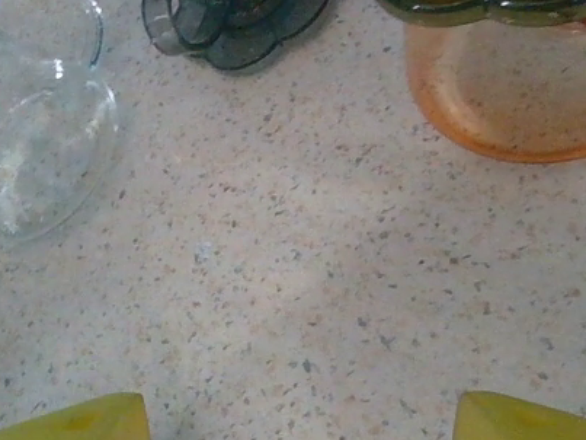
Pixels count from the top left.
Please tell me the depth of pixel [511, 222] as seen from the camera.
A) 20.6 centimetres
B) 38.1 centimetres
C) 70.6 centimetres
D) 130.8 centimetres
A

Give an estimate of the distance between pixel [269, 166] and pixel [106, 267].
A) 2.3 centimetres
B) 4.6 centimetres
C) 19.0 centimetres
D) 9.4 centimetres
D

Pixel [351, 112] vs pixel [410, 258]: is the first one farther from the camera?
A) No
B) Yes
B

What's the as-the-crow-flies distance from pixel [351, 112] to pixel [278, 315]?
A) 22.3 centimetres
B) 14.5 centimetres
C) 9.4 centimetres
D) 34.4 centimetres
C

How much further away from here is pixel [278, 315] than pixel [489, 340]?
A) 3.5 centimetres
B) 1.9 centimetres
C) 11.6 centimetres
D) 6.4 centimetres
A

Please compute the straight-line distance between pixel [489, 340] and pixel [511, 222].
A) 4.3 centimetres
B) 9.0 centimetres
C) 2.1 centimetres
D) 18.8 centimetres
A

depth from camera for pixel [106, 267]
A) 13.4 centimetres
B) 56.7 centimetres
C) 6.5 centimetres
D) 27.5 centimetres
D

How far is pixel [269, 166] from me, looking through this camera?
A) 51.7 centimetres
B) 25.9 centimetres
B

